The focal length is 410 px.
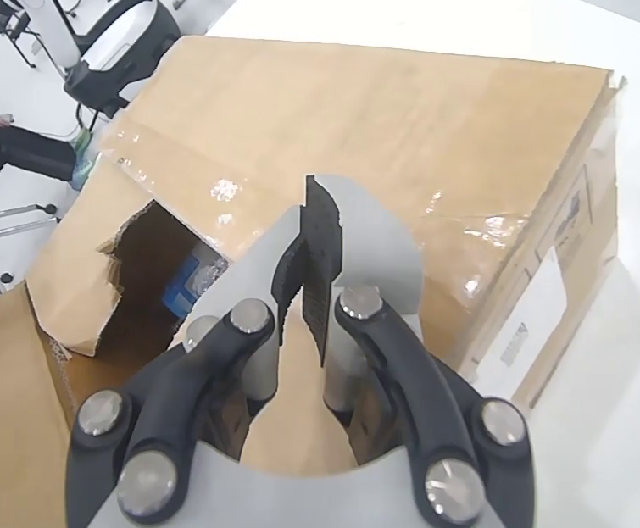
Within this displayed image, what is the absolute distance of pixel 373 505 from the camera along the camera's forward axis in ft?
0.196

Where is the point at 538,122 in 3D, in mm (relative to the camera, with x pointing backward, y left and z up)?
(-124, -69, 45)

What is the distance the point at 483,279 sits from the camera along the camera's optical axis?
11.9 cm

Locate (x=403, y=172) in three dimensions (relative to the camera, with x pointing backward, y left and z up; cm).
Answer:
(-13.5, -2.8, 3.1)

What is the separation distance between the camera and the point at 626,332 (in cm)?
22.4

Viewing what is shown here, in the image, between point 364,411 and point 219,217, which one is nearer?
point 364,411

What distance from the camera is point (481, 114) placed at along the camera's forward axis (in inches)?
5.05

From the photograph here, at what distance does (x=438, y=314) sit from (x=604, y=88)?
0.088m

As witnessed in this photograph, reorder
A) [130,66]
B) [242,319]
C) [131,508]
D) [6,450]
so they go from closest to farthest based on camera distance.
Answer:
1. [131,508]
2. [242,319]
3. [6,450]
4. [130,66]

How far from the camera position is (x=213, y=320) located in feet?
0.278

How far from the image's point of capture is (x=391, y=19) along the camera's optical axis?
406 millimetres

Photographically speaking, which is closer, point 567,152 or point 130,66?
point 567,152

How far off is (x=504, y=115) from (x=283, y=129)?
88mm

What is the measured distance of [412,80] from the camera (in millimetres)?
146

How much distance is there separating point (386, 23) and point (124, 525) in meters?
0.469

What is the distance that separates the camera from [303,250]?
0.111 meters

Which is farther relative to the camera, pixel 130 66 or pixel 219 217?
pixel 130 66

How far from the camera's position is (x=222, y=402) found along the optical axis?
7.7 centimetres

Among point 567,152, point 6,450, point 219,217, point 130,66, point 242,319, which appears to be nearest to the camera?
point 242,319

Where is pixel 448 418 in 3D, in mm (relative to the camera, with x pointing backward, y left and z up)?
(-68, -20, -25)

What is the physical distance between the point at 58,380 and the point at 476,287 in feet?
0.782

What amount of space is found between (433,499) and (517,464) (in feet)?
0.057

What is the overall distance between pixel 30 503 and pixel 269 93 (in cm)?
22.8
